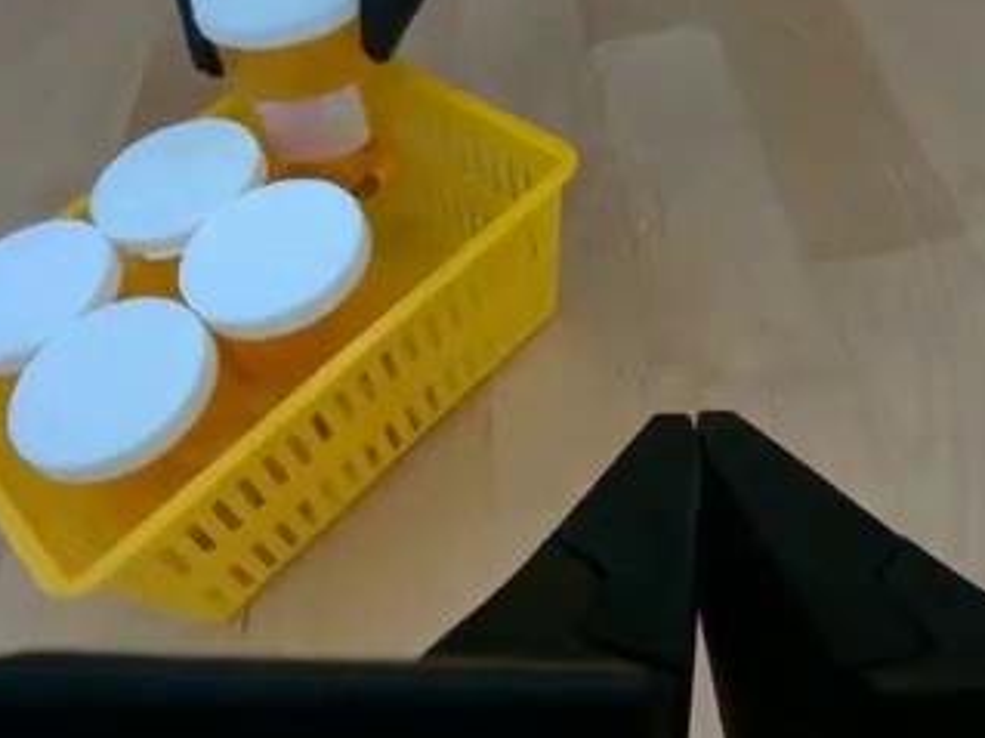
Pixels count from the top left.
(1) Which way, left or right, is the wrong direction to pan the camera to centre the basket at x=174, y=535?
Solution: Right.
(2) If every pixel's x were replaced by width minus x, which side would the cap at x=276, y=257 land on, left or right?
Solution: Right.
